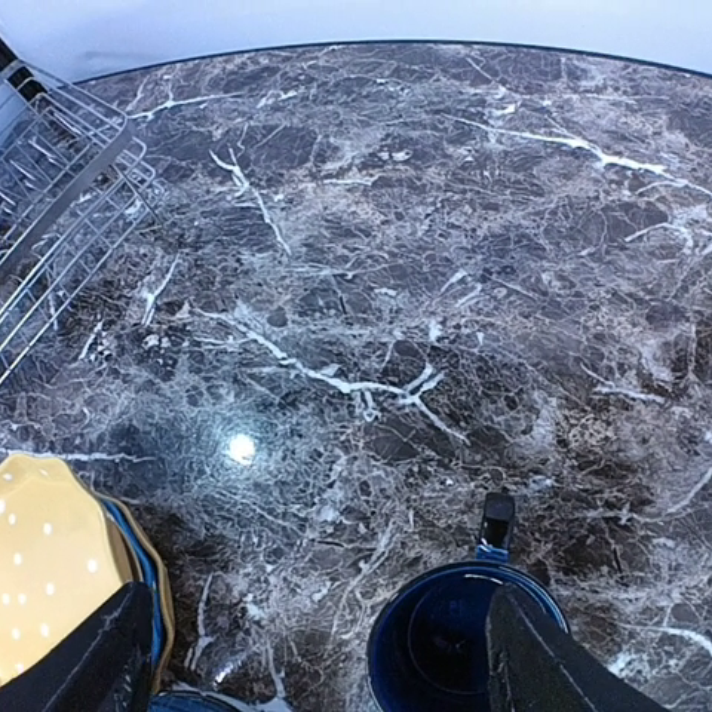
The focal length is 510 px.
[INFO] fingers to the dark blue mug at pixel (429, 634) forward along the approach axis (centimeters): 10.1
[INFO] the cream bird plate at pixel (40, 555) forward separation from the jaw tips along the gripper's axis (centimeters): 13.9
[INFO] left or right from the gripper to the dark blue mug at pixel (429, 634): right
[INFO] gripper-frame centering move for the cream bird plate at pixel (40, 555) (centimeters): 18.6 to the left, then 15.5 down
